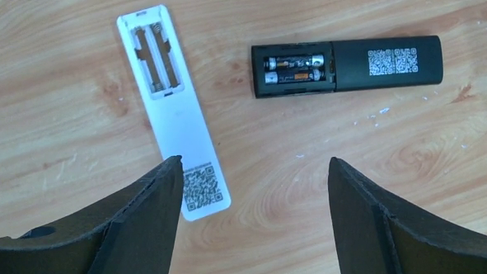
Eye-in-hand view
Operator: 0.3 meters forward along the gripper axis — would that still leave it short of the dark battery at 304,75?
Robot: no
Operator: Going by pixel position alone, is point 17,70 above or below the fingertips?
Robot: above
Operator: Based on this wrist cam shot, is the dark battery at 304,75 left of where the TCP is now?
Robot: no
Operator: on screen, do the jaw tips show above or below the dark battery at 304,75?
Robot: below
